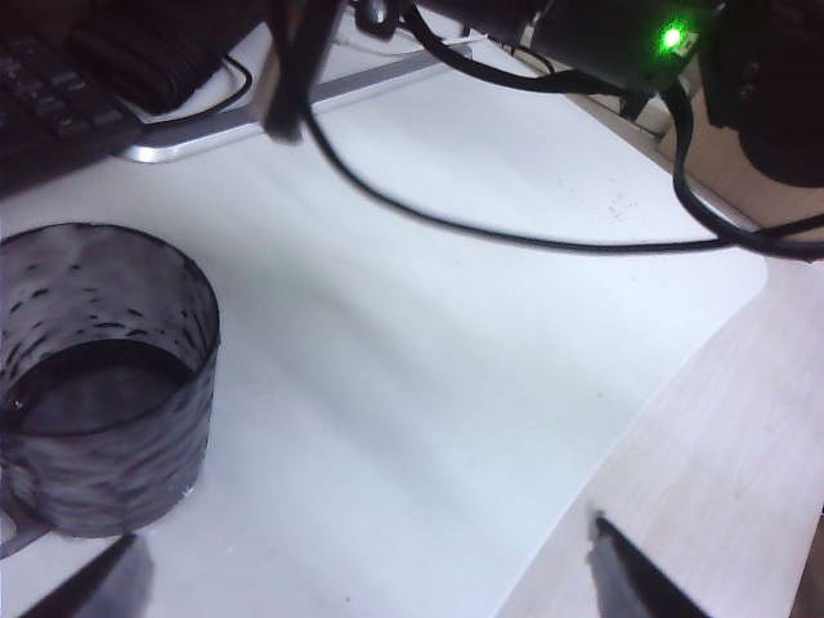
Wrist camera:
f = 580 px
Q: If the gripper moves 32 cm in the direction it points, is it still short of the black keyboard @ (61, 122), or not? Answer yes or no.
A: No.
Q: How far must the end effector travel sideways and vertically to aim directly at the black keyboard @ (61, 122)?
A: Left 18.3 cm and up 1.6 cm.
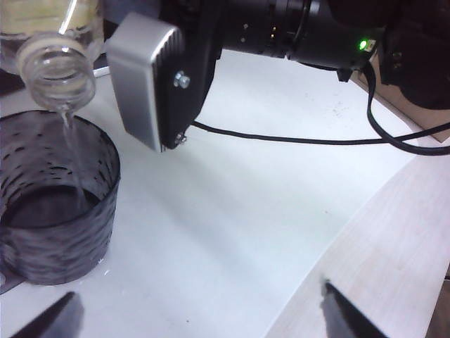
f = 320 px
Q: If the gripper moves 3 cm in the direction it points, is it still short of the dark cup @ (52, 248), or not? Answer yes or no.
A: Yes.
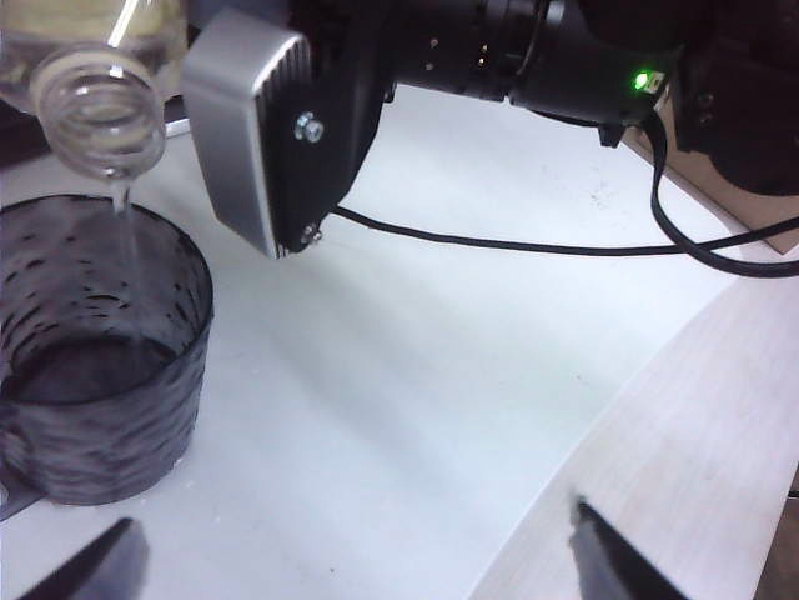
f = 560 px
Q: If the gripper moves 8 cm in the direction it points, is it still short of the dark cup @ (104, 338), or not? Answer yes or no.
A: Yes.
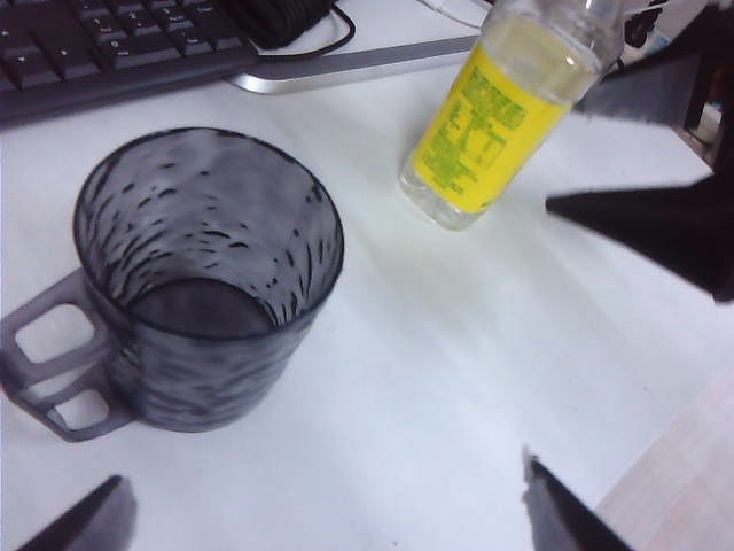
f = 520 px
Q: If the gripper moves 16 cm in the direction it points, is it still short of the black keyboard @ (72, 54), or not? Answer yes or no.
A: Yes.
